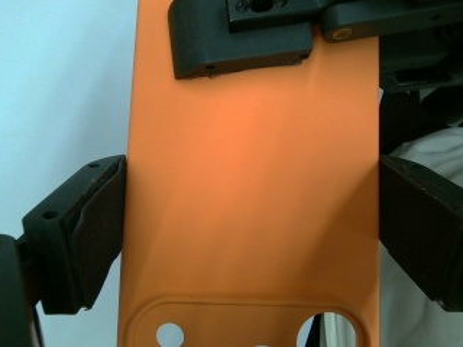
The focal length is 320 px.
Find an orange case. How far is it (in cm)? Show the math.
Position in the image: (249, 236)
Edge pixels: (129, 173), (376, 173)
Size in the image = 376 - 129 = 247 px
True size ~ 6.7 cm
Distance = focal length * true size / size in the image = 320 * 6.7 / 247 = 8.7 cm
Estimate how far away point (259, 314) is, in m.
0.080
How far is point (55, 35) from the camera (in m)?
0.202
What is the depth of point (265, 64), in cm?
8.6
